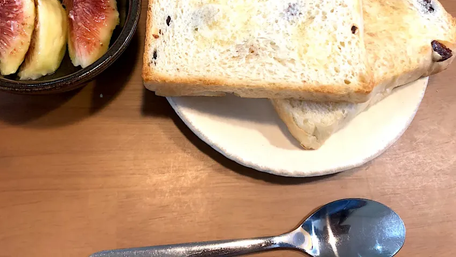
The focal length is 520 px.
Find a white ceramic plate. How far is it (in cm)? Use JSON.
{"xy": [281, 149], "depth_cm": 29.9}
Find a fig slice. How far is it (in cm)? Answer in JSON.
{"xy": [4, 13], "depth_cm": 30.2}
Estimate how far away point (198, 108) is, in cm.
30.8
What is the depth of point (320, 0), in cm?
30.8
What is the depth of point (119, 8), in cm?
32.0
